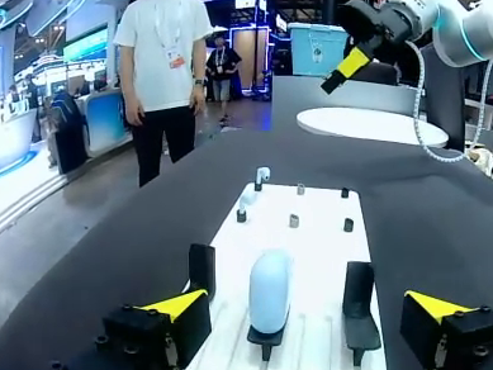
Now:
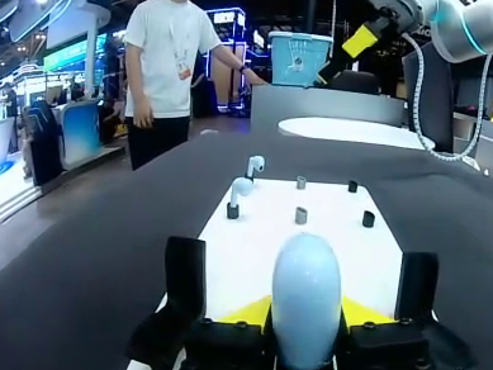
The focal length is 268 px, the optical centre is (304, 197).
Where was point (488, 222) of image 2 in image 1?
[467, 228]
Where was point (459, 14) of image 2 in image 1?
[459, 21]
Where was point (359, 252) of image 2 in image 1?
[333, 254]
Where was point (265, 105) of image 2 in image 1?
[285, 96]
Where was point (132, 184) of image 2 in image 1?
[161, 187]
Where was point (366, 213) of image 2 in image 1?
[347, 220]
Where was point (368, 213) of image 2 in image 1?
[348, 220]
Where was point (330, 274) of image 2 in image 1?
[278, 278]
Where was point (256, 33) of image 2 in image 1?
[279, 17]
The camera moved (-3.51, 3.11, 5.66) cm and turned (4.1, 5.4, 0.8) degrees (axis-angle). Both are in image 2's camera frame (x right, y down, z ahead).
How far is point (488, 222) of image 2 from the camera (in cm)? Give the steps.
Same point in image 1: (467, 228)
Lens distortion: too large to triangulate
Estimated depth ≈ 26.7 cm
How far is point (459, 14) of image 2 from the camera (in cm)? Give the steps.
Same point in image 1: (459, 21)
Lens distortion: too large to triangulate
Estimated depth ≈ 32.8 cm
